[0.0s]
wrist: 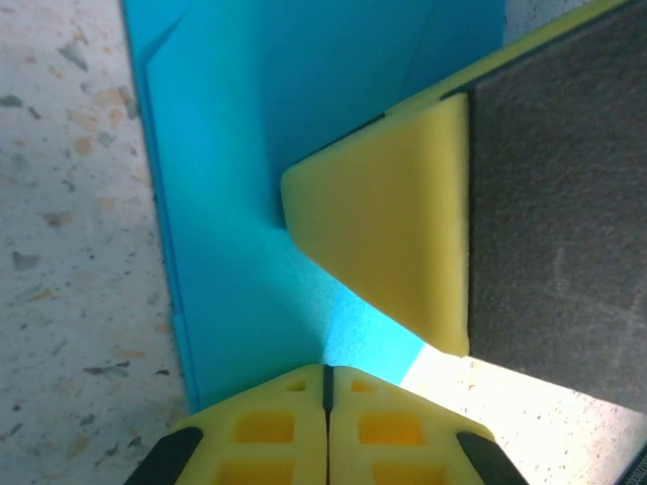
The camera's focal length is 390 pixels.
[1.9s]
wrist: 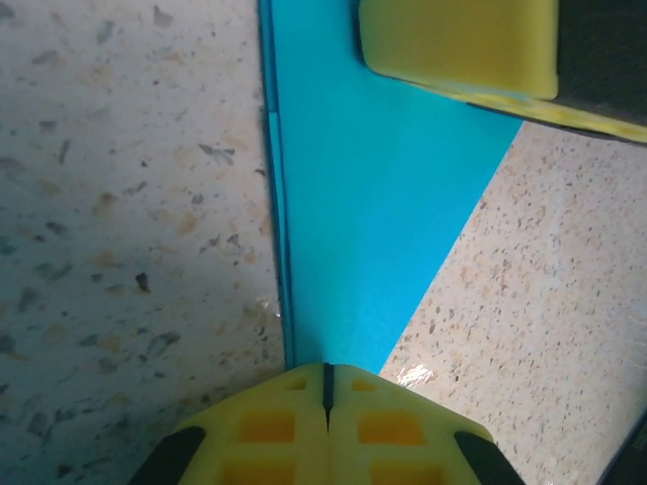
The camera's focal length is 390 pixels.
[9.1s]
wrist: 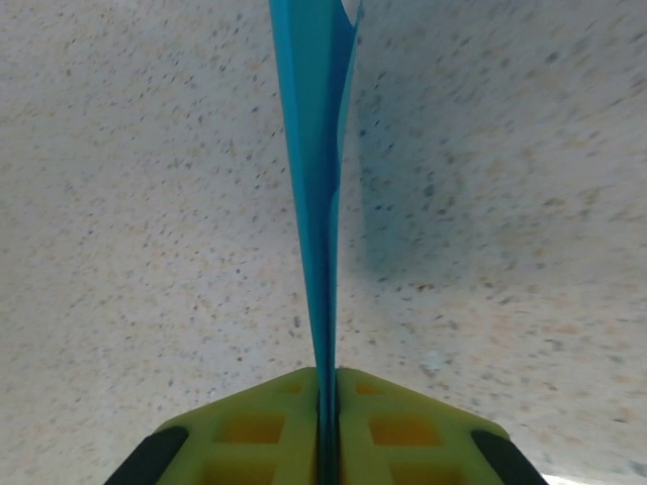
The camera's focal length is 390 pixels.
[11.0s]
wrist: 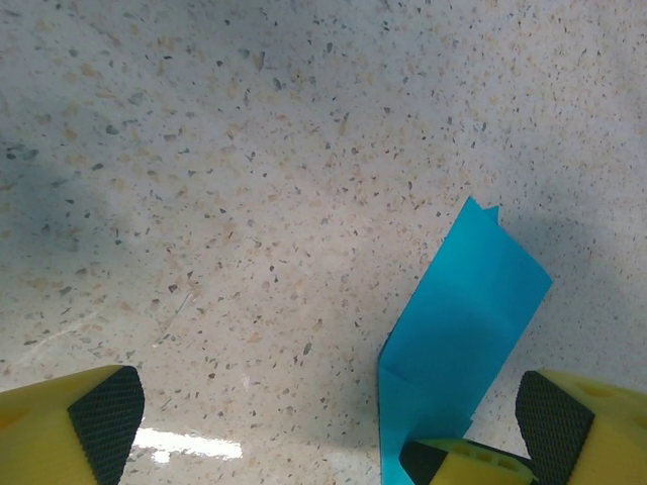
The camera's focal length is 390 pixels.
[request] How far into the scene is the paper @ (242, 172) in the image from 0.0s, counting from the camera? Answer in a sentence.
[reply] The z-distance from the camera to the paper @ (242, 172) in the image from 0.0s is 71 mm.
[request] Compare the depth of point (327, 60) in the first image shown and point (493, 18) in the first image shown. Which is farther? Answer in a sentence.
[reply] Of the pair point (327, 60) in the first image shown and point (493, 18) in the first image shown, the one farther out is point (493, 18) in the first image shown.
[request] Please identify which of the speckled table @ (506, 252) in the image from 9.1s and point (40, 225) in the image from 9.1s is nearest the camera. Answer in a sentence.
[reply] When the speckled table @ (506, 252) in the image from 9.1s and point (40, 225) in the image from 9.1s are compared by distance to the camera, the closer is the speckled table @ (506, 252) in the image from 9.1s.
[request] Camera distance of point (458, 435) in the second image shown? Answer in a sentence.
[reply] The depth of point (458, 435) in the second image shown is 62 mm.
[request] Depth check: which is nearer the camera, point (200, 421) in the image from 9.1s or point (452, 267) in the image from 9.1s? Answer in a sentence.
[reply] Between point (200, 421) in the image from 9.1s and point (452, 267) in the image from 9.1s, the lens is nearest to point (200, 421) in the image from 9.1s.
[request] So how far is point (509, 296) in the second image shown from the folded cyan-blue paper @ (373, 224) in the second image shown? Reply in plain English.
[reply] Straight-line distance, point (509, 296) in the second image shown to the folded cyan-blue paper @ (373, 224) in the second image shown: 81 mm.
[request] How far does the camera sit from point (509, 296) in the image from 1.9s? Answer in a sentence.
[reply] Point (509, 296) in the image from 1.9s sits 148 mm from the camera.
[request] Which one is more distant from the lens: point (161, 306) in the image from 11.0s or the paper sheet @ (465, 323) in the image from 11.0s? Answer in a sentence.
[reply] As for point (161, 306) in the image from 11.0s and the paper sheet @ (465, 323) in the image from 11.0s, the farther away is the paper sheet @ (465, 323) in the image from 11.0s.
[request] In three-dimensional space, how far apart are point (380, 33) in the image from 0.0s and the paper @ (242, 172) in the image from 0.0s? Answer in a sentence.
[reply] The distance of point (380, 33) in the image from 0.0s from the paper @ (242, 172) in the image from 0.0s is about 43 mm.
